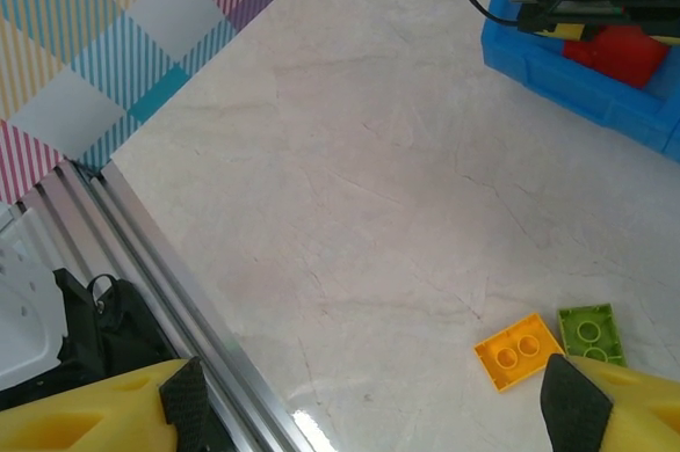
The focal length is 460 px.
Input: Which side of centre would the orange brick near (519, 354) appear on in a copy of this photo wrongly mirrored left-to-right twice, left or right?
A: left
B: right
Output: B
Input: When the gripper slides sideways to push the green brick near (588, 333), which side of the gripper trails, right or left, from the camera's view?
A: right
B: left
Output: B
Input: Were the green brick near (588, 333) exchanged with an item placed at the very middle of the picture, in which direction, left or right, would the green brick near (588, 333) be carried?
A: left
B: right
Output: A
